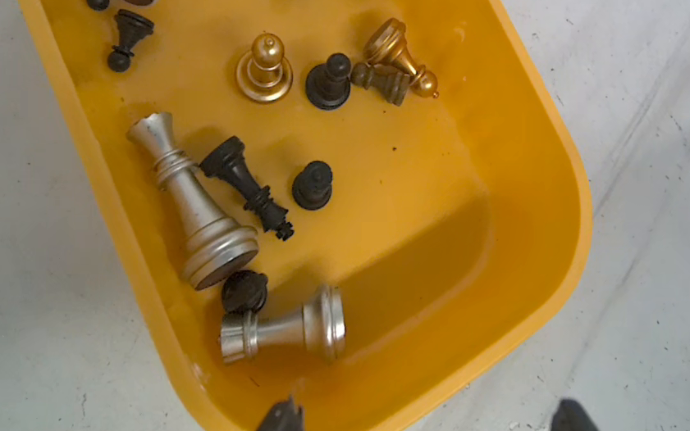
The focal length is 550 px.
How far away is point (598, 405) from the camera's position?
27.2 centimetres

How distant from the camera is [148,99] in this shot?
9.44 inches

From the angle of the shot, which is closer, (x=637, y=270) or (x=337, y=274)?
(x=337, y=274)

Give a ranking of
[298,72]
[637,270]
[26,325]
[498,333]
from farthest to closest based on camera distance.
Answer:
[637,270] → [298,72] → [26,325] → [498,333]

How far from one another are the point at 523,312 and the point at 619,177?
0.13 metres

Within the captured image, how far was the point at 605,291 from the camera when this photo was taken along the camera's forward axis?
0.28 m

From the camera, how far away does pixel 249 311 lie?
0.23 metres

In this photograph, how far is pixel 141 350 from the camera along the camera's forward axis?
0.23m

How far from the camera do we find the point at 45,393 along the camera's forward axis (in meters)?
0.22

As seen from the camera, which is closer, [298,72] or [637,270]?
[298,72]

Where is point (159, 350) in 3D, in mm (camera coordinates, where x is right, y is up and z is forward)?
(-51, -34, 174)

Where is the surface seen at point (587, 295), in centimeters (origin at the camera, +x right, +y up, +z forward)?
(12.4, -3.7, 27.9)

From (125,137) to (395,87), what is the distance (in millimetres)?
115

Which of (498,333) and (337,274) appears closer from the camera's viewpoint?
(498,333)

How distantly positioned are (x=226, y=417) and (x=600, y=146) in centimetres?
22.9

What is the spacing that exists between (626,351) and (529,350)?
0.06 metres

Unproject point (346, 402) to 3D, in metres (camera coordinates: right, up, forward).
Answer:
(0.002, -0.060, 0.210)

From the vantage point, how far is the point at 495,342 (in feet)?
0.65

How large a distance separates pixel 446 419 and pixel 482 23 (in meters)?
0.16

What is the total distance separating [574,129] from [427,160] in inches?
3.64

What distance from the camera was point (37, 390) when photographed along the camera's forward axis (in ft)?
0.73

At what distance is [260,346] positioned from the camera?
226 millimetres

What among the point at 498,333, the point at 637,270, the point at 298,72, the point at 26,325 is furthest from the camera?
the point at 637,270
